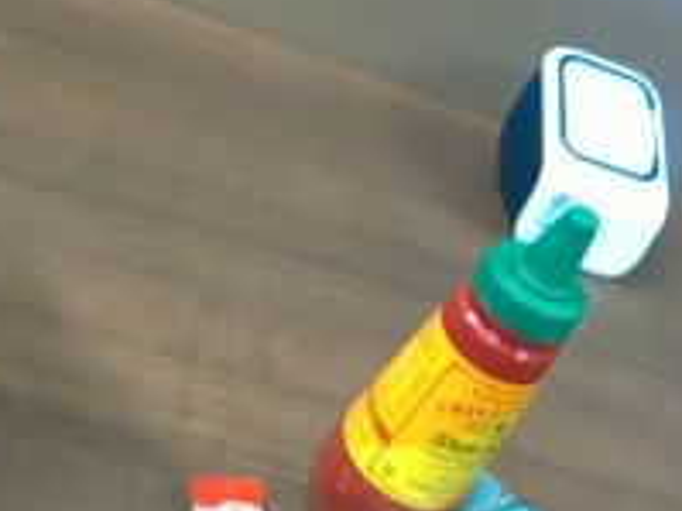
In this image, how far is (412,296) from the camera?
634 mm

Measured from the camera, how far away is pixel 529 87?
75.0 cm

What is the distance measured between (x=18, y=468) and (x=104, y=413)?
0.052m

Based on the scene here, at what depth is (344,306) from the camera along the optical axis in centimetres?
60.4

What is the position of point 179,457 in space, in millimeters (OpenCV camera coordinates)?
(-71, 89, 479)

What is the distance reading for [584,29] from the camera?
2.603 ft

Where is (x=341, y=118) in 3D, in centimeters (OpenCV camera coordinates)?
(-0.2, -8.9, 74.4)

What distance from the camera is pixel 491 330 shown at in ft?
1.329

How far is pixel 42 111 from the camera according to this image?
61.8 centimetres

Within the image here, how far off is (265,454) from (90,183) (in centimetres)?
18.5

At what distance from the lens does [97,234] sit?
0.563 meters

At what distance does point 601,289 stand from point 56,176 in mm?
350

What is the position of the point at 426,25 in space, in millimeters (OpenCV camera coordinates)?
(56, -157, 789)

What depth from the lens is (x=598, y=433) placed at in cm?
61.5

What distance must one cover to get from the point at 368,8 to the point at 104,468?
0.427m

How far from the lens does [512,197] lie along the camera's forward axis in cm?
73.6

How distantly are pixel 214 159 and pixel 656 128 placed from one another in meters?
0.289
